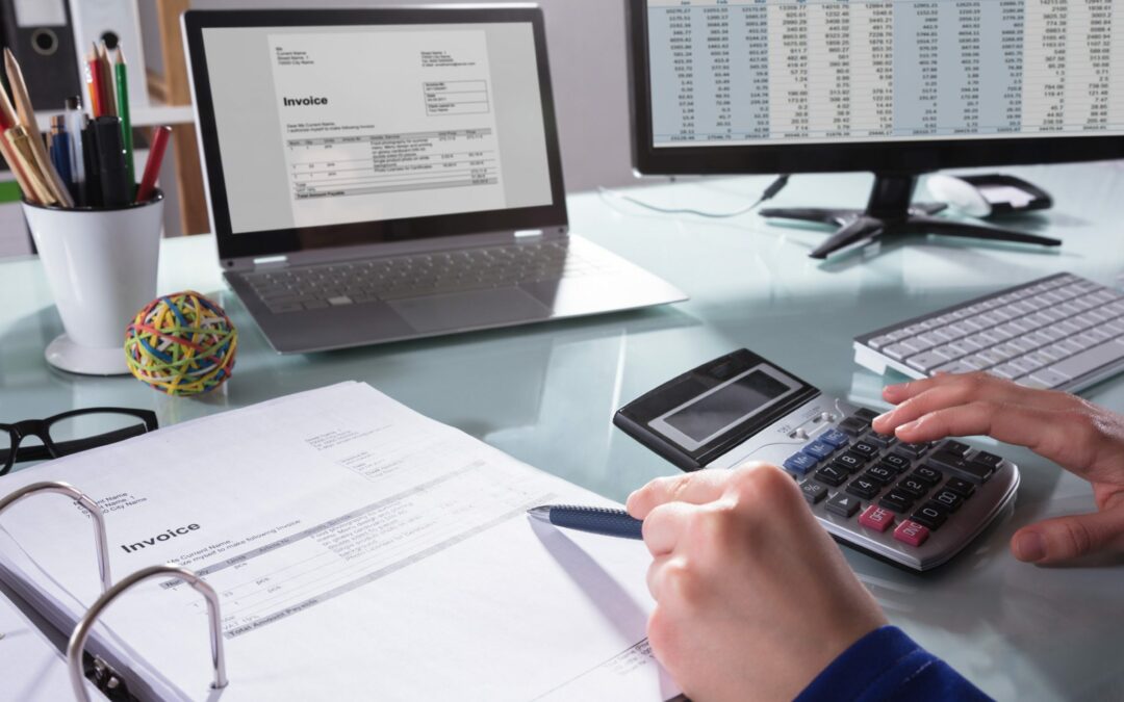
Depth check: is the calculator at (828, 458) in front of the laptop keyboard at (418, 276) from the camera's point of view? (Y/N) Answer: Y
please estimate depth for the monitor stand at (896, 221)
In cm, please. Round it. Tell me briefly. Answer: 135 centimeters, roughly.
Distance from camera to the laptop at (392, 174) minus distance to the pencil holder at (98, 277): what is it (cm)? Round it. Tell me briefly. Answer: by 18 centimeters
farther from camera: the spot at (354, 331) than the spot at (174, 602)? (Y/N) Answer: Y
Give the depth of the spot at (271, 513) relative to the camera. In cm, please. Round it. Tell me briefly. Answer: That's 84 centimeters.
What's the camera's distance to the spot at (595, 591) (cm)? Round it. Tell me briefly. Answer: I'd estimate 78 centimeters.
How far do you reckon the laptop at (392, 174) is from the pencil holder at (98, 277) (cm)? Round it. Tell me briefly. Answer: Close to 26 centimeters.
